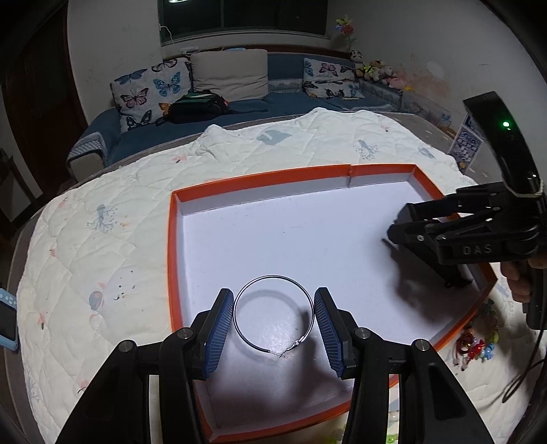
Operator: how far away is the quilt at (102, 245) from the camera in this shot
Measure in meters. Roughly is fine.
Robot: Around 0.17 m.
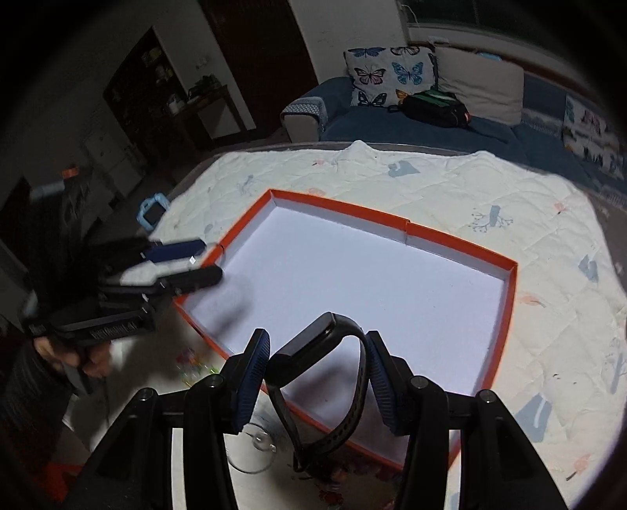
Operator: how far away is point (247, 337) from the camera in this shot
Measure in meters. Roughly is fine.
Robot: Around 0.21 m.
